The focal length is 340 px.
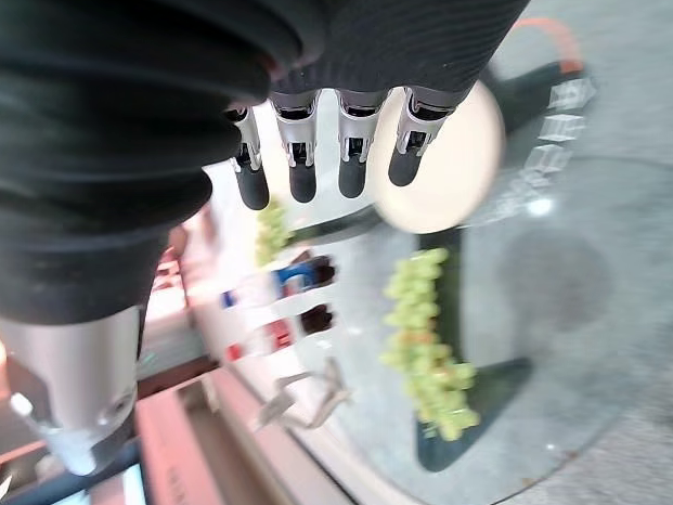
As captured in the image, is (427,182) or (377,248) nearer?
(427,182)

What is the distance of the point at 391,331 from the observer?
56.9cm

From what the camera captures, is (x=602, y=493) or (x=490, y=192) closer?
(x=490, y=192)

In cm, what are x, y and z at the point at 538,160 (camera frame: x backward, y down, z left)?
(-35.6, -8.9, -19.8)

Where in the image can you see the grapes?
(427, 340)

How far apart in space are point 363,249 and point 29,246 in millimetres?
553

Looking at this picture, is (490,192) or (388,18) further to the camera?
(490,192)

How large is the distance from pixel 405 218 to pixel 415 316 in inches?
5.04

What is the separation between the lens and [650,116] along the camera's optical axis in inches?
22.77

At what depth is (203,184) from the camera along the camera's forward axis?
6.3cm

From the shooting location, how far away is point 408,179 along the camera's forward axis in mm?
171

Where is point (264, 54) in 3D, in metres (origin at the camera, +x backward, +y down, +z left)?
(-0.058, -0.032, 0.012)

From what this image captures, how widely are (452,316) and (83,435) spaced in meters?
0.457

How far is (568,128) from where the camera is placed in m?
0.330

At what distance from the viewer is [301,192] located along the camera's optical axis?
0.178 meters

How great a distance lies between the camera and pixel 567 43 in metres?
0.452

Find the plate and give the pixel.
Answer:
(454, 171)

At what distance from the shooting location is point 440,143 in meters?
0.415

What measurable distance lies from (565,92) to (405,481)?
0.643 m
